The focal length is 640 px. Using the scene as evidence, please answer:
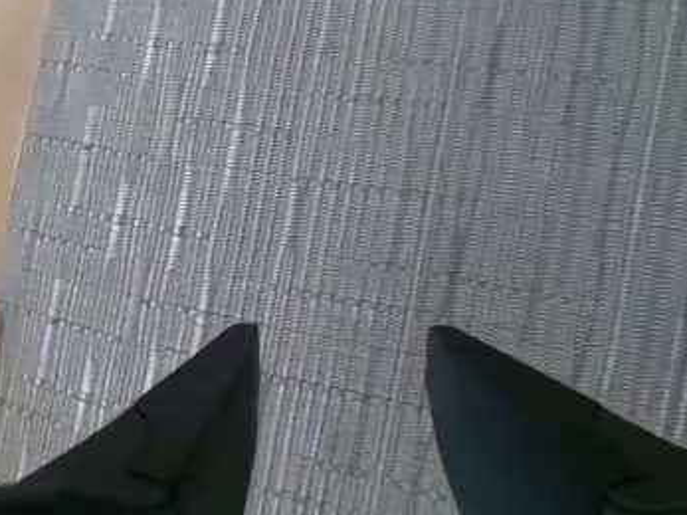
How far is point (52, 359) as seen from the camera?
0.649 feet

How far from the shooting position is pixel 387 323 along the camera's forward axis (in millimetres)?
179

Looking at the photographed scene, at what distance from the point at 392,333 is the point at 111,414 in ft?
0.30

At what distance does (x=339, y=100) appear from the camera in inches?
7.24

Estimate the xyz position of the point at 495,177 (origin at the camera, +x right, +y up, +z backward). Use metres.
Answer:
(0.040, 0.021, -0.176)

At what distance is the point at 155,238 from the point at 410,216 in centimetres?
7.7

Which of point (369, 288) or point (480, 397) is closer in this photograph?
point (480, 397)

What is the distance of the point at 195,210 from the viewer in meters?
0.19

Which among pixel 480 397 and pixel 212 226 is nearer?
pixel 480 397

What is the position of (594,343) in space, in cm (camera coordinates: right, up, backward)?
(6.3, -2.2, -17.0)

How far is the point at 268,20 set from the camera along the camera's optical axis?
0.19m

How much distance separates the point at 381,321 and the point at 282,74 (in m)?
0.08

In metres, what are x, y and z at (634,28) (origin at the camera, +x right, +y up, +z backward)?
(0.074, 0.059, -0.170)

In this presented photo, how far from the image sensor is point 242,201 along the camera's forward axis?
0.616 ft

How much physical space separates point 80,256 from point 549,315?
14.0 cm

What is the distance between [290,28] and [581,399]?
14.2 centimetres

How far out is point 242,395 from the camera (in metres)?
0.09

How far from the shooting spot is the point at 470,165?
0.18 metres

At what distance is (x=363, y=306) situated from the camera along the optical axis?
0.593 ft

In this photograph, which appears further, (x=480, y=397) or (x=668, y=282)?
(x=668, y=282)

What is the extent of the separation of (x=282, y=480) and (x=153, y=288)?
0.07 metres
